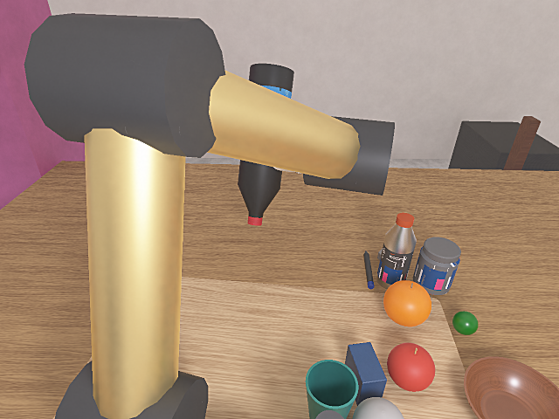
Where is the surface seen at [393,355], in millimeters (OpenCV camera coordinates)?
(167, 214, 532)

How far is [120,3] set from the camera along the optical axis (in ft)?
7.870

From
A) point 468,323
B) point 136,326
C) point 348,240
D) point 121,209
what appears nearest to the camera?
point 121,209

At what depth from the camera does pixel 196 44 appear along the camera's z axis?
284 millimetres

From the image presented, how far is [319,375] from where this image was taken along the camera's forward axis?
49.2 centimetres

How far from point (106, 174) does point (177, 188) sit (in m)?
0.058

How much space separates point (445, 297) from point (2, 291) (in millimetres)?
849

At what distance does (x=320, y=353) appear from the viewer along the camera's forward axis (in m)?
0.591

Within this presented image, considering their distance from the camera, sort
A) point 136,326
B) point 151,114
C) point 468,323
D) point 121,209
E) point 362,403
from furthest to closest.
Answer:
point 468,323
point 362,403
point 136,326
point 121,209
point 151,114

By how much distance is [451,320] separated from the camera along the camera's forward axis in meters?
0.652

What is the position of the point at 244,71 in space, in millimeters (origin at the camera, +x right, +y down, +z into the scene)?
(-256, -1003, 2641)

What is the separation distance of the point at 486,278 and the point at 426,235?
0.166 meters

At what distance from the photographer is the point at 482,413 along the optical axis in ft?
1.664

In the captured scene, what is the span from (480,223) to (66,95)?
3.063 feet

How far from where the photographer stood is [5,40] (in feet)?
3.109

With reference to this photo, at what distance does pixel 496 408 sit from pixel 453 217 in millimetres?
517

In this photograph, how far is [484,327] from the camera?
2.100 ft

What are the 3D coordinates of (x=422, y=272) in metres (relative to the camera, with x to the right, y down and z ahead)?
(0.271, 0.120, 0.693)

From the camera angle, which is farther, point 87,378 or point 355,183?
point 355,183

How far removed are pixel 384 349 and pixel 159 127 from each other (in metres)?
0.512

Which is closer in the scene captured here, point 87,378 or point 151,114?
point 151,114

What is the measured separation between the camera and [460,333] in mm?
616

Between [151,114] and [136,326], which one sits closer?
[151,114]
